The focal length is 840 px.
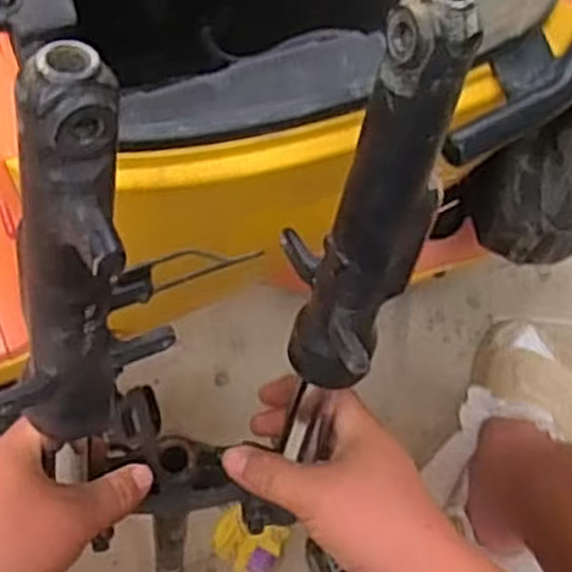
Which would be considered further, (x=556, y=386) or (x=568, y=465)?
(x=556, y=386)

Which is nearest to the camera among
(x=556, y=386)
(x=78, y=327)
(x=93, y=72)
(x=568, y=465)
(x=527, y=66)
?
(x=93, y=72)

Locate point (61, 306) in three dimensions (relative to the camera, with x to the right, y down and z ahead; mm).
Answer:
(-88, 8, 325)

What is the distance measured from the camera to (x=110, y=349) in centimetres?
36.9

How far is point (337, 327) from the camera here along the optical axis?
39.9cm

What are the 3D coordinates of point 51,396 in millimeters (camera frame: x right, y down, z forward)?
(-105, 49, 371)

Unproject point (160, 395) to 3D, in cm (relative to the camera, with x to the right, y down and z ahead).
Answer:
(-14.5, 12.5, 96.2)

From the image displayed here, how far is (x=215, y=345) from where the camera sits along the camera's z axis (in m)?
0.985

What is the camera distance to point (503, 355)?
981 mm

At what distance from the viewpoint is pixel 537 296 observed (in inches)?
42.31

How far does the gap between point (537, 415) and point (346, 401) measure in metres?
0.465

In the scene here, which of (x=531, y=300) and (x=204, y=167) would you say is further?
(x=531, y=300)

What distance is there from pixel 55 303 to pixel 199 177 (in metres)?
0.131

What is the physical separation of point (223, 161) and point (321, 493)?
0.179 m

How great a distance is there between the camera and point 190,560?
886 millimetres

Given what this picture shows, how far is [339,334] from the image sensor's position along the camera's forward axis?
397 millimetres

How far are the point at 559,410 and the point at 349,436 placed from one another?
20.46 inches

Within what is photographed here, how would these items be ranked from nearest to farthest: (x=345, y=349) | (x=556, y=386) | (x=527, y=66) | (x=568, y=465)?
(x=345, y=349) → (x=527, y=66) → (x=568, y=465) → (x=556, y=386)

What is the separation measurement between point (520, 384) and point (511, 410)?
0.037m

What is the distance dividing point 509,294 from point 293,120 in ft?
2.370

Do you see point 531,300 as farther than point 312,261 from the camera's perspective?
Yes

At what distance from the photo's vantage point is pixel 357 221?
36.9cm

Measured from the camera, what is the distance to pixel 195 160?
16.81 inches
